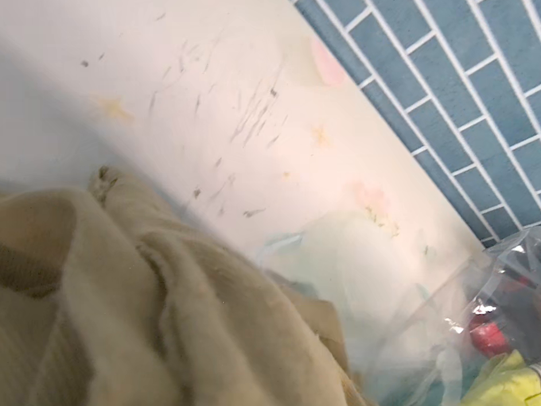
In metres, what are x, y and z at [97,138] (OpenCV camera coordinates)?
(-0.097, -0.033, 0.234)

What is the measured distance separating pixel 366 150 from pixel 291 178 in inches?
5.50

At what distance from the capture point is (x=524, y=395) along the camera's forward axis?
345 millimetres

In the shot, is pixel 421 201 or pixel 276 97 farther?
pixel 421 201

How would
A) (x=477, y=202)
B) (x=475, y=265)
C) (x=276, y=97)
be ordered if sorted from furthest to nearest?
1. (x=477, y=202)
2. (x=475, y=265)
3. (x=276, y=97)

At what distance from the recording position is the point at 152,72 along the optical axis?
0.277m

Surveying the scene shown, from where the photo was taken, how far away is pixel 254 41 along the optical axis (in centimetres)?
36.4

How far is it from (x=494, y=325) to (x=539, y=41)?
30.2 cm

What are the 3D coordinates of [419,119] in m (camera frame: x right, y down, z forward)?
(0.199, -0.101, 0.506)

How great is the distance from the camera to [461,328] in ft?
1.455

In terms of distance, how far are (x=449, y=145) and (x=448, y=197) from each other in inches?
3.87

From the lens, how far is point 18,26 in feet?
0.754

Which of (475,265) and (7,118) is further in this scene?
(475,265)

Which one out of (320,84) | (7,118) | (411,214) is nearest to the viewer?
(7,118)

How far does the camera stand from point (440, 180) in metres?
0.566

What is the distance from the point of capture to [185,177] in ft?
0.866

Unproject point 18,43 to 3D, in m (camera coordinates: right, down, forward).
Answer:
(-0.130, -0.076, 0.226)

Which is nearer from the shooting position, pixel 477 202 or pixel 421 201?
pixel 421 201

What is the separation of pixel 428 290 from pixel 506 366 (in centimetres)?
11.0

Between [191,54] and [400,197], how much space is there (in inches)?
10.83

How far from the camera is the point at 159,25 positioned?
29.5 centimetres

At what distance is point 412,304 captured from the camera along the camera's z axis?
15.47 inches

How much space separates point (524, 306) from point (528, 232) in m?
0.212
